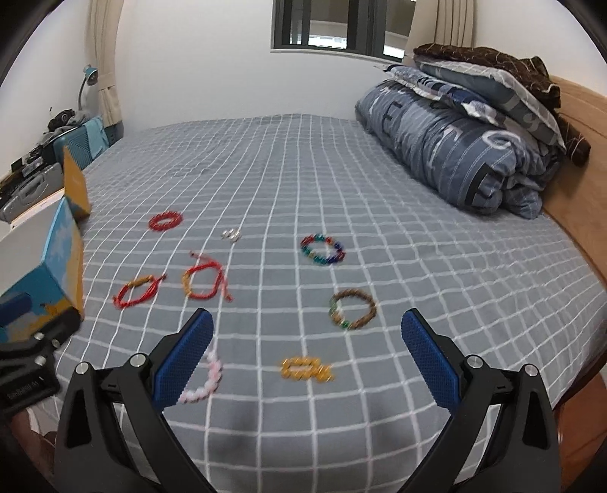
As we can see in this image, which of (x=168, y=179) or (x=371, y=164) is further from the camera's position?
(x=371, y=164)

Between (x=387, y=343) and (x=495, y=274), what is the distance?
259 millimetres

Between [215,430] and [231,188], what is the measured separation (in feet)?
1.691

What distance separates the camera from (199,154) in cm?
77.8

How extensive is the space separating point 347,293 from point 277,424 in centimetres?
18.3

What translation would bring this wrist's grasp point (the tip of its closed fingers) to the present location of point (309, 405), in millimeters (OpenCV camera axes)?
(-2, 112, 54)

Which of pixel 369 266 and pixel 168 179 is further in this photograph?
pixel 168 179

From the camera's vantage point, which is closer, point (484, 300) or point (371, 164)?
point (484, 300)

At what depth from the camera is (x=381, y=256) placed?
1.172 feet

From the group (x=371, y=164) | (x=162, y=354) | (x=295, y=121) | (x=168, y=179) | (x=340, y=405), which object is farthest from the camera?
(x=295, y=121)

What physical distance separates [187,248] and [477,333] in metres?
0.452

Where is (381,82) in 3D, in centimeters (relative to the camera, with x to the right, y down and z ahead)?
(37.9, -86.5, 96.1)

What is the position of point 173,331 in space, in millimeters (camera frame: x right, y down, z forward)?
(-162, 100, 231)

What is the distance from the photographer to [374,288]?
0.307 meters

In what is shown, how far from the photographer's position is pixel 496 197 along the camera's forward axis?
0.424 meters

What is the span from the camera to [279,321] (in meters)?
0.261

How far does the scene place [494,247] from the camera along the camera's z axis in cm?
37.2

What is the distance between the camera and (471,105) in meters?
0.376

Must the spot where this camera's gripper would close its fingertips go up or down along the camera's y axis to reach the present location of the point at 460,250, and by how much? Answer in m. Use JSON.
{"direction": "up", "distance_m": 0.031}

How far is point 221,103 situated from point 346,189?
0.939 meters

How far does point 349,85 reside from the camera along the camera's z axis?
99.0cm

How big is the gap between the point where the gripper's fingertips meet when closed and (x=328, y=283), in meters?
0.185

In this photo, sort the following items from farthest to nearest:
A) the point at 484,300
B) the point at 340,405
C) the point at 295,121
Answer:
the point at 295,121, the point at 484,300, the point at 340,405

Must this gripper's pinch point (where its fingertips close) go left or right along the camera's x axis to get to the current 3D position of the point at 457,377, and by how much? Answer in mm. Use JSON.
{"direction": "right", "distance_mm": 49}

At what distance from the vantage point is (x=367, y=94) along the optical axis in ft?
3.066

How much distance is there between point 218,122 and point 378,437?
129.9 cm

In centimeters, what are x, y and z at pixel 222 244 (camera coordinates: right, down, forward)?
(-14.1, -0.5, 36.2)
